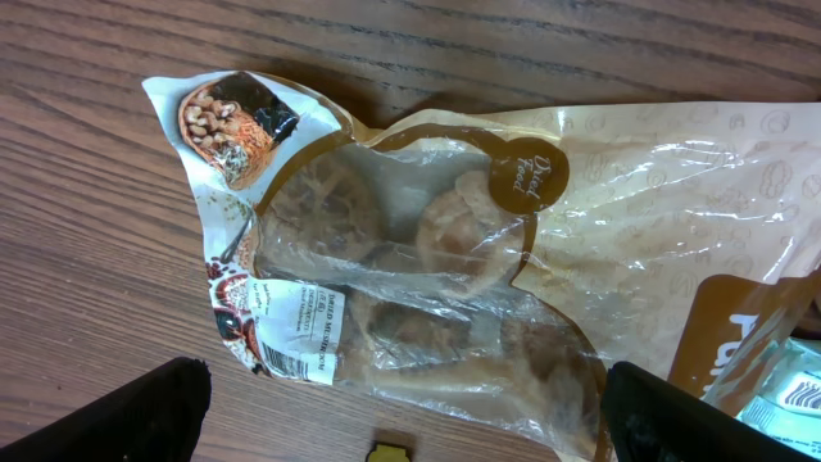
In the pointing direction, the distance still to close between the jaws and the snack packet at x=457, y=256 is 1.8 in.
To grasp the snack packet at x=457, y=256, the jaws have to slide right.
